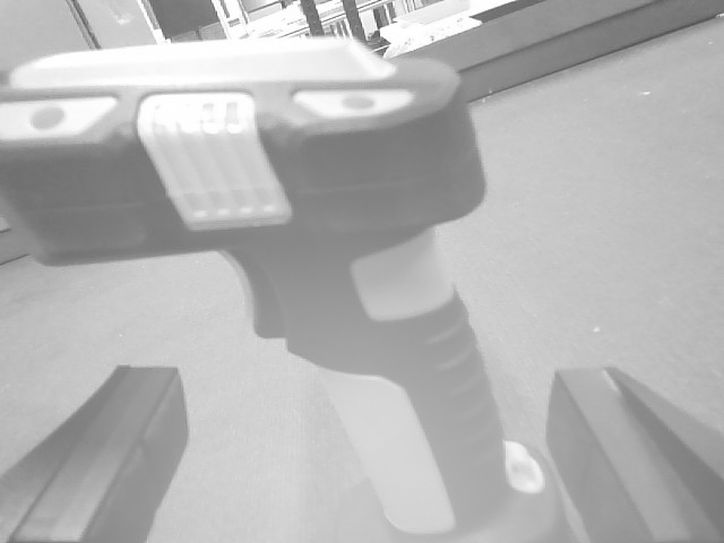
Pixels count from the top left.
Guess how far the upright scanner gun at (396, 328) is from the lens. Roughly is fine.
125 millimetres
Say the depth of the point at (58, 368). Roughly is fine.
393 millimetres
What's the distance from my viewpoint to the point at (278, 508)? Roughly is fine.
228 millimetres
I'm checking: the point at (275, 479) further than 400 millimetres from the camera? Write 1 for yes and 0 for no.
0
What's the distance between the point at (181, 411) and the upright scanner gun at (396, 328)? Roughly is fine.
48 millimetres
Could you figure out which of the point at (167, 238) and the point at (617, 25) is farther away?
The point at (617, 25)
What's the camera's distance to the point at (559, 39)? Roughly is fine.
645 millimetres
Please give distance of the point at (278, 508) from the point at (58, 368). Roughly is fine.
243 millimetres
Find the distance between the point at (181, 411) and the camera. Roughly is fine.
108 millimetres
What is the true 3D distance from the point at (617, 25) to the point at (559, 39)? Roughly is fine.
68 millimetres
